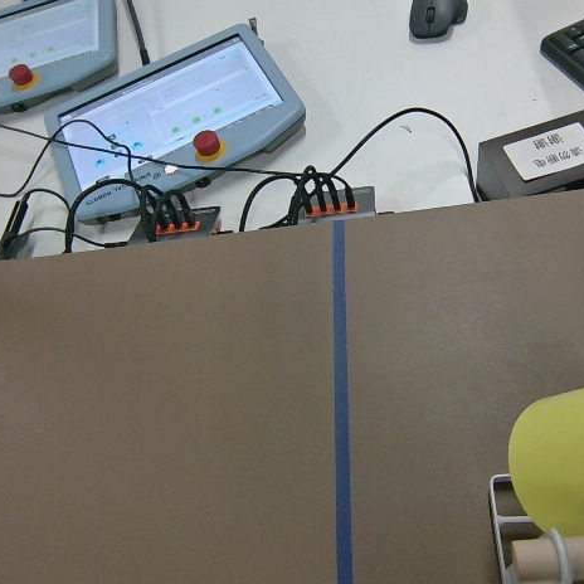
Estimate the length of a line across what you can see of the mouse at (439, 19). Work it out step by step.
Real size ≈ 7.6 cm
Edge pixels: (409, 19), (465, 19)
Size in the image = 465 - 409 = 56 px
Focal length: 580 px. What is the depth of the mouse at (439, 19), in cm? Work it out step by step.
Distance from the camera = focal length · real size / size in the image = 580 · 7.6 / 56 = 78.7 cm
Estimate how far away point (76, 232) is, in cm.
68.6
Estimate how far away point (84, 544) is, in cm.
39.7
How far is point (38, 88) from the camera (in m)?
0.796
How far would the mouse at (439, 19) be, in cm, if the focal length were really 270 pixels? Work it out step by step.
Distance from the camera = focal length · real size / size in the image = 270 · 7.6 / 56 = 36.6 cm
